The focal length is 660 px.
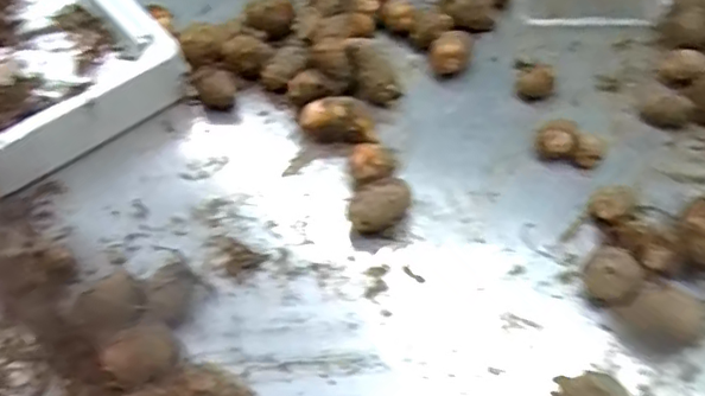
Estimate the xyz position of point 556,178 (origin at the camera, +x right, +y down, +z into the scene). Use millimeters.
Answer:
(199, -19, 648)

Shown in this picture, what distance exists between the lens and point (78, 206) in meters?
0.629

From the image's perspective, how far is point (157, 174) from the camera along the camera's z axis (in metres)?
0.647

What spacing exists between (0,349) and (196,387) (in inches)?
7.26

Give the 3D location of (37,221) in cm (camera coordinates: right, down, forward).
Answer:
(-29.1, 2.1, 61.3)

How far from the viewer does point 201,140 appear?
2.204ft

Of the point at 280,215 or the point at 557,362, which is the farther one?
the point at 280,215

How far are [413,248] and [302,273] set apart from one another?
103 millimetres

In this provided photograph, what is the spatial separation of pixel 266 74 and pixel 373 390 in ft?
1.101

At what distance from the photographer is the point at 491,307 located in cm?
56.3

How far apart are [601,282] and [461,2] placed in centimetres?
34.7

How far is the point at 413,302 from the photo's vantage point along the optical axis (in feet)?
1.872

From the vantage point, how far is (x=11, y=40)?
2.370ft

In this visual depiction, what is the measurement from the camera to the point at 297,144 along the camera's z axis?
666 mm

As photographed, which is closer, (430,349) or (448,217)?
(430,349)

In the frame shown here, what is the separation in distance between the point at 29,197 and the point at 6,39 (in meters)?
0.209

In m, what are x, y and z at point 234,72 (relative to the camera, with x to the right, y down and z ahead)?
(-0.122, -0.129, 0.683)

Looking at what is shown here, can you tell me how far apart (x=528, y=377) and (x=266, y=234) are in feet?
0.849

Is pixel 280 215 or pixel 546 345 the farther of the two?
pixel 280 215

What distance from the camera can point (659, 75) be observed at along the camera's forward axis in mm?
700

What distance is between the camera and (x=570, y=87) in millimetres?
725
